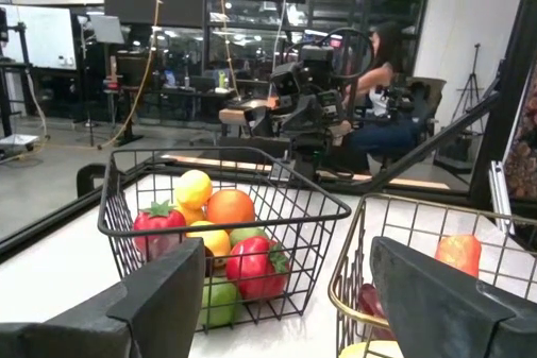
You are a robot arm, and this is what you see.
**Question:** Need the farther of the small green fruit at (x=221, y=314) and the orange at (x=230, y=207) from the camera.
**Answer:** the orange

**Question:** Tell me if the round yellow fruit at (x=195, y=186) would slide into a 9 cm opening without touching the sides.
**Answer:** yep

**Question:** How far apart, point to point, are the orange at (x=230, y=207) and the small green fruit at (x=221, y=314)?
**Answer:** around 14.9 cm

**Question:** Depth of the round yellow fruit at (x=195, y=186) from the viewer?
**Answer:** around 46.6 cm

